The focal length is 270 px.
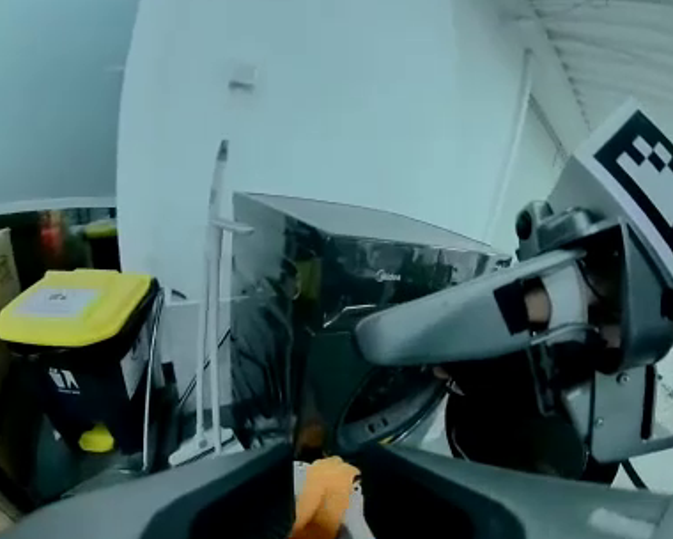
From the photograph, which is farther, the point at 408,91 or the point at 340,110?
the point at 408,91

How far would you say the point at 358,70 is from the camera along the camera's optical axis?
0.979 metres

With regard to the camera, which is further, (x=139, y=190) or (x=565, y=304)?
(x=139, y=190)

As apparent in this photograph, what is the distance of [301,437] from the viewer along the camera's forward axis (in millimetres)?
411

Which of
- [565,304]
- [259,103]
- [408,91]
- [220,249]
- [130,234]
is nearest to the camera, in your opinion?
[565,304]

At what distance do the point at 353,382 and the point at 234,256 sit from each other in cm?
45.8

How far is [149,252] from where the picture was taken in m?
0.785

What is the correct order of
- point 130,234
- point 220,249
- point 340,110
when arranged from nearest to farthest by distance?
point 220,249, point 130,234, point 340,110

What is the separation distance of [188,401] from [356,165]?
3.733 feet

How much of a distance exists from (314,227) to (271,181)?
71.5 cm

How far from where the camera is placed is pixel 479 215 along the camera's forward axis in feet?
6.048

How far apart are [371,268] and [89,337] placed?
627mm

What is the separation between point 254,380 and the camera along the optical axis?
58.3cm

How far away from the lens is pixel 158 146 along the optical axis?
0.710 m

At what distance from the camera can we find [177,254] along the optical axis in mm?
845

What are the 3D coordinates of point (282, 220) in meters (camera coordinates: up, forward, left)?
(0.077, 0.412, 0.083)

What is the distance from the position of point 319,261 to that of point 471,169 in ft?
5.536

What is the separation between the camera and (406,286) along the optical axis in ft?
1.300

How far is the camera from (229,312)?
0.803 m

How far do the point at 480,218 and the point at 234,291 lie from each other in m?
1.836

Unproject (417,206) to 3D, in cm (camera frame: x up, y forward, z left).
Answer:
(34.8, 143.7, -43.6)

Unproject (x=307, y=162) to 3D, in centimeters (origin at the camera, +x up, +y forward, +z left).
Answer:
(41.6, 101.2, 10.9)

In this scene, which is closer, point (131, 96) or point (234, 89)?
point (131, 96)
